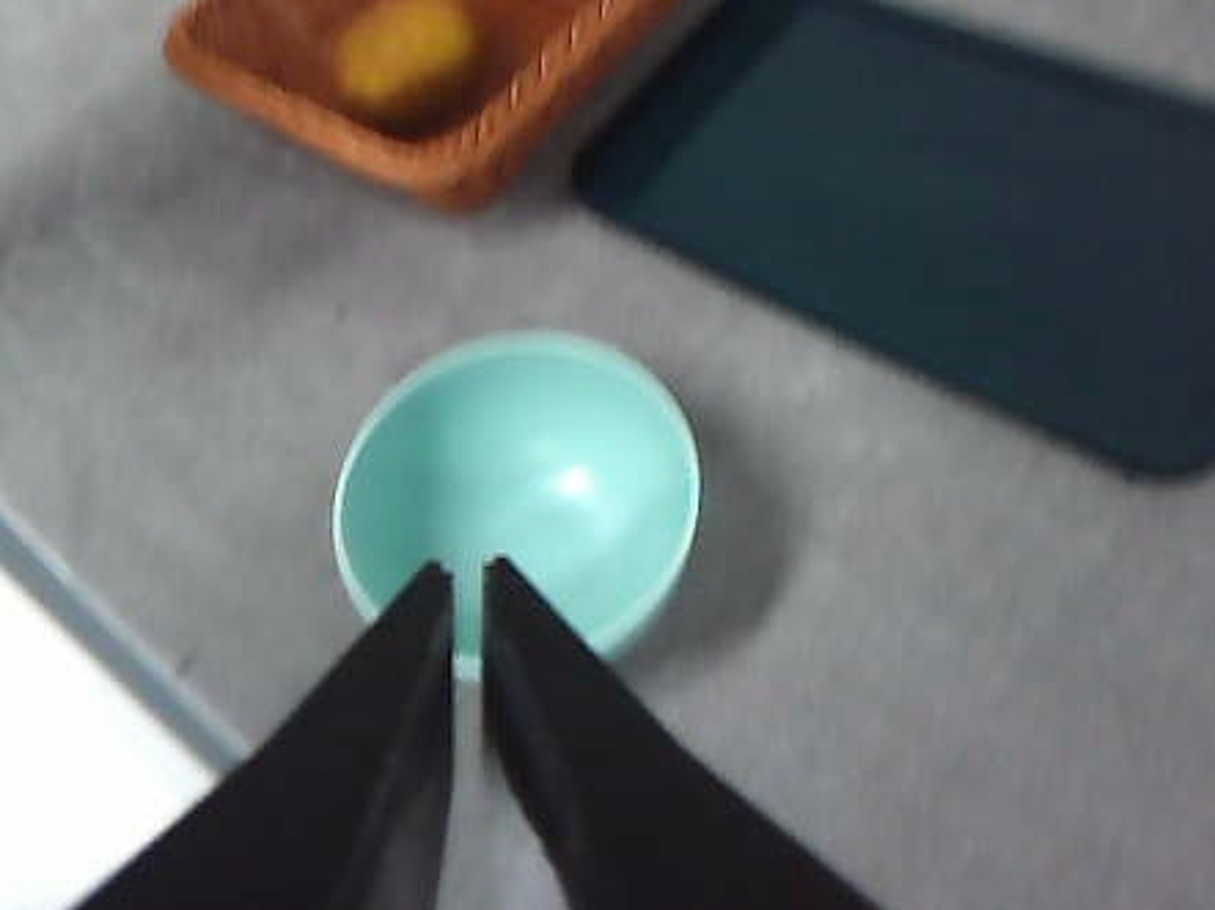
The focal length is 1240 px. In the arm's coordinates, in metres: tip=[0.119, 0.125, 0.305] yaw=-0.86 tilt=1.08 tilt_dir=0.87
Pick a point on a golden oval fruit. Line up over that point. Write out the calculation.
Golden oval fruit: at (408, 50)
Where the gripper would land: below the picture
Gap right in the picture ≈ -0.089 m
Gap up in the picture ≈ 0.368 m
Picture right, in the arm's axes = (cos(yaw), sin(yaw)) = (cos(-0.86), sin(-0.86)) = (0.652, -0.758)
Picture up, in the arm's axes = (-sin(yaw), cos(yaw)) = (0.758, 0.652)
Move = gap right × picture right + gap up × picture up = -0.089 × (0.652, -0.758) + 0.368 × (0.758, 0.652) = (0.221, 0.307) m
Goal = tip + move = (0.119, 0.125) + (0.221, 0.307) = (0.340, 0.432) m
Length of the move = √(0.221² + 0.307²) = 0.378 m
Lined up already (within 0.02 m)? 0.378 ≥ 0.02, so no
